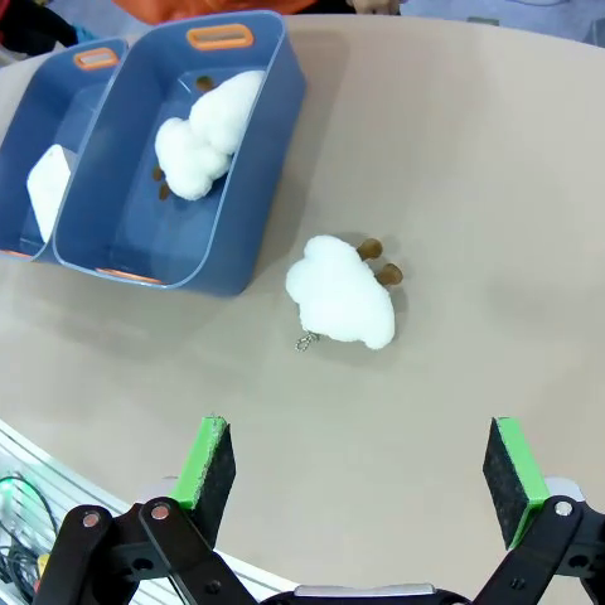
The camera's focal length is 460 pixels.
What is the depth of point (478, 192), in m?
0.392
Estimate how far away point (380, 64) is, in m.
0.436
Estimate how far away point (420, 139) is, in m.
0.413
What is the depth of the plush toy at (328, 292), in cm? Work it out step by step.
Actual size ~ 8.5 cm
Endpoints: (288, 293), (387, 291)
Size in pixels = sqrt((387 - 288)**2 + (293 - 291)**2) = 99 px
Depth = focal length * actual size / size in pixels = 460 * 8.5 / 99 = 39.5 cm
